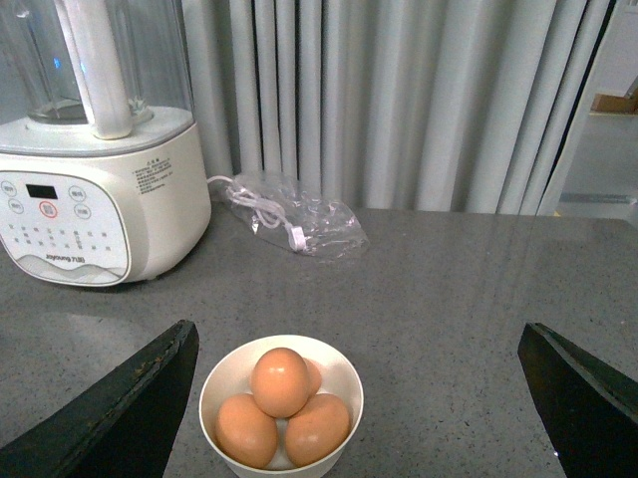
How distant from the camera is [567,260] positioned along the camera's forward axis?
536 millimetres

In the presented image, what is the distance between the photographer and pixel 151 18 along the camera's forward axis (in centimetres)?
45.1

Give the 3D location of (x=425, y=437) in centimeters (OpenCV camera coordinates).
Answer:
(8.2, 15.2, 30.9)

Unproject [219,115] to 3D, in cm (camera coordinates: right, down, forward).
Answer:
(-15.3, -19.8, 60.5)

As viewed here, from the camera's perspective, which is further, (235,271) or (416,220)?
(416,220)

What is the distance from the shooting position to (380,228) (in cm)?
61.1

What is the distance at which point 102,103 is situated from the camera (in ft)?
1.199

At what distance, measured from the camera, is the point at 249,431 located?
26.8 cm

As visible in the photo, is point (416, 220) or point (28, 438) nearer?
point (28, 438)

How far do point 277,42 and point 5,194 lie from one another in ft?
1.218

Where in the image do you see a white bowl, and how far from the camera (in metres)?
(220, 383), 0.305 metres

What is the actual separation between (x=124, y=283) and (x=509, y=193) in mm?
592

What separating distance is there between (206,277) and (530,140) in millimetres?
510

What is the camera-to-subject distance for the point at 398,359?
378 millimetres

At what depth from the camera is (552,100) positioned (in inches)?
21.92

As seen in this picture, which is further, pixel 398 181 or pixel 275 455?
pixel 398 181

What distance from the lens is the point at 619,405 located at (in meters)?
0.071

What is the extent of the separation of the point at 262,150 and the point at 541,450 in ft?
1.734
